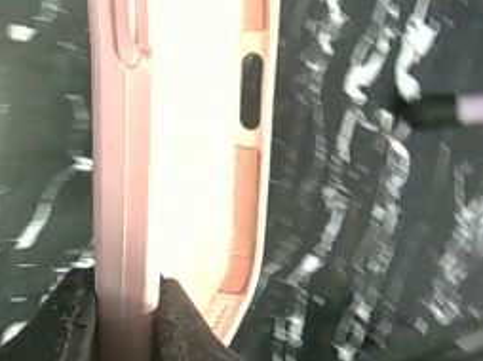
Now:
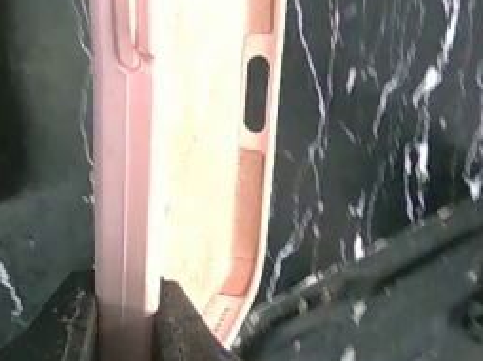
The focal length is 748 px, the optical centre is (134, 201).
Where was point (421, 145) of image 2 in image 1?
[295, 317]
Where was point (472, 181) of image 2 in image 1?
[343, 348]
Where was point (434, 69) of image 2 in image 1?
[313, 256]
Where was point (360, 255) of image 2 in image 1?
out of view
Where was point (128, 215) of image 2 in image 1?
moved
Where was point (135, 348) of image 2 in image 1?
moved
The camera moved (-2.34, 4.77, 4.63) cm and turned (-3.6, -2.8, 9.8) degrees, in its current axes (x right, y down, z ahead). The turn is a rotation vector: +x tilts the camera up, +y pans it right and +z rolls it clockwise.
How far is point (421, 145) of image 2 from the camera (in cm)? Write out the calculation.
Same point in image 1: (295, 317)
Lens distortion: small
Corrected for the turn = (295, 317) rotated by (3.6, 2.8, -9.8) degrees = (346, 238)
Parallax in y = 238 − 145 = 93 px
Pixels from centre = 238 − 201 = 37 px
Depth = (focal length × move down − pixels from centre × move ahead) ÷ parallax = (748 × 4.77 − 37 × 4.63) ÷ 93 = (3567.96 − 171.31) ÷ 93 = 3396.65 ÷ 93 = 36.5 cm
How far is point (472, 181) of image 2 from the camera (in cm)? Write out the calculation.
Same point in image 1: (343, 348)
Lens distortion: small
Corrected for the turn = (343, 348) rotated by (3.6, 2.8, -9.8) degrees = (399, 261)
Parallax in y = 261 − 181 = 80 px
Pixels from centre = 261 − 201 = 60 px
Depth = (focal length × move down − pixels from centre × move ahead) ÷ parallax = (748 × 4.77 − 60 × 4.63) ÷ 80 = (3567.96 − 277.8) ÷ 80 = 3290.16 ÷ 80 = 41.1 cm
